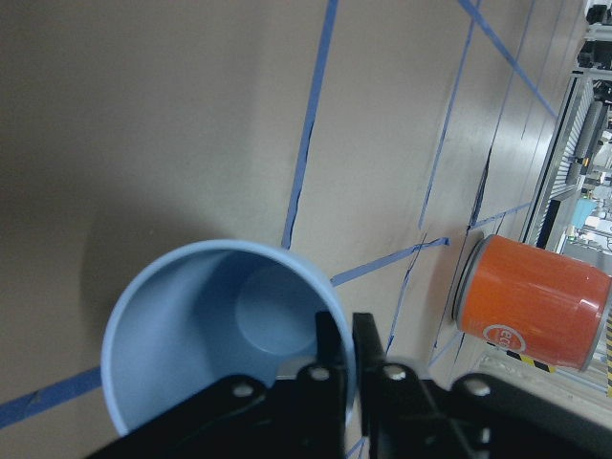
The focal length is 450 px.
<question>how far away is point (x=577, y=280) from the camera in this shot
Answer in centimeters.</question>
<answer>67.8 centimeters</answer>
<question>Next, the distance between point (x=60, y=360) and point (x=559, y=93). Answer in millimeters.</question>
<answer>1193 millimeters</answer>
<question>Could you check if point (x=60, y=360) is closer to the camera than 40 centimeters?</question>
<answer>yes</answer>
